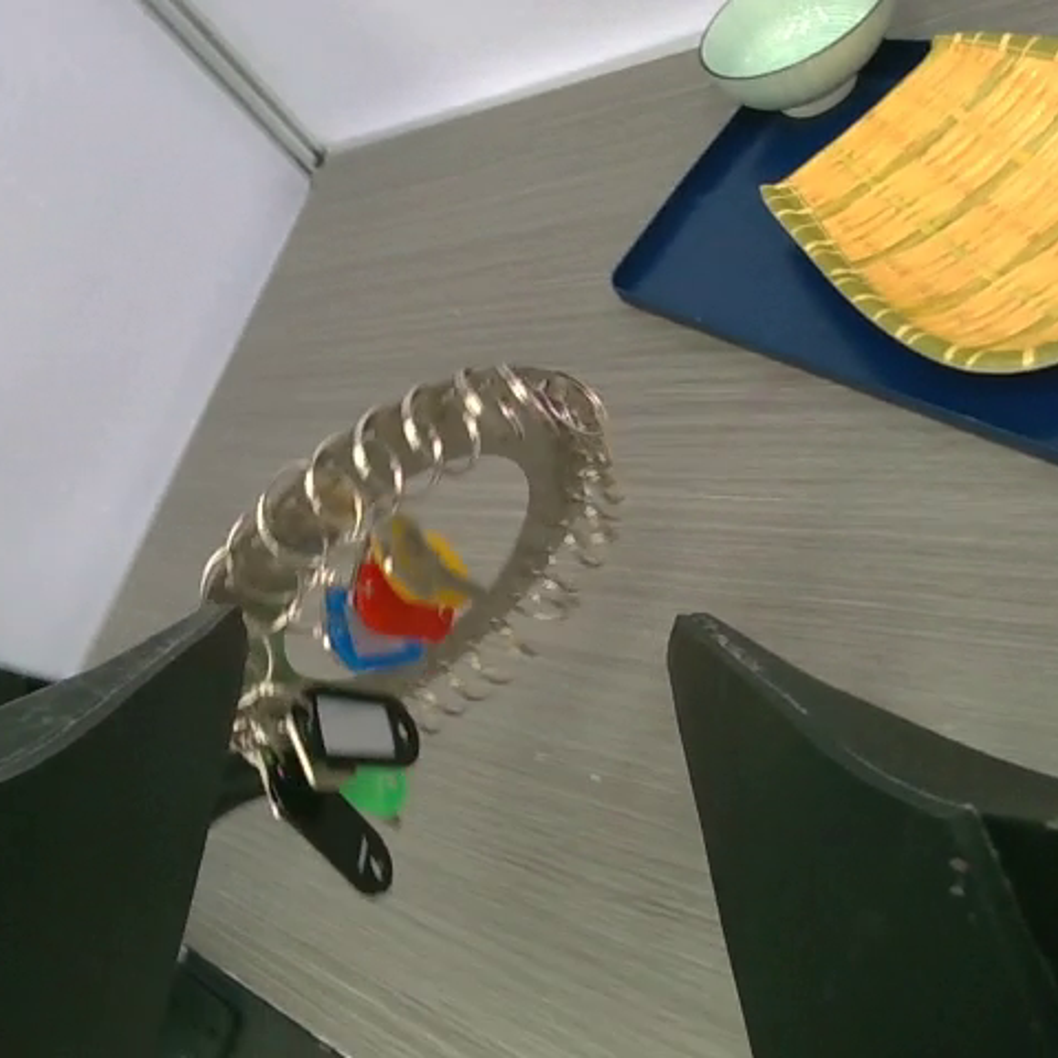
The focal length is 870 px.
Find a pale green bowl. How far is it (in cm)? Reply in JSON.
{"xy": [787, 56], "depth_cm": 52.9}
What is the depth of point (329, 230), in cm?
82.6
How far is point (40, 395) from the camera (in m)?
0.758
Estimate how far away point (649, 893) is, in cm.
39.1
